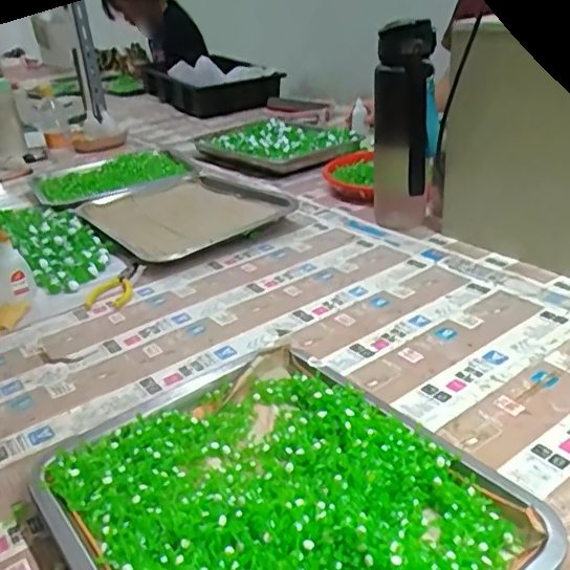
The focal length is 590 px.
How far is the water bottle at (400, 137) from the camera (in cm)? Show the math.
Opposite edges: (410, 19), (399, 230)
True size ≈ 30.0 cm
Size in pixels = √((410 - 399)² + (230 - 19)²) = 211 px
Depth = focal length × true size / size in pixels = 590 × 30.0 / 211 = 83.9 cm
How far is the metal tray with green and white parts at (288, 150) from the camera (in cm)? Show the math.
Opposite edges: (195, 143), (360, 138)
True size ≈ 40.1 cm
Size in pixels = √((360 - 195)² + (143 - 138)²) = 165 px
Depth = focal length × true size / size in pixels = 590 × 40.1 / 165 = 143.4 cm
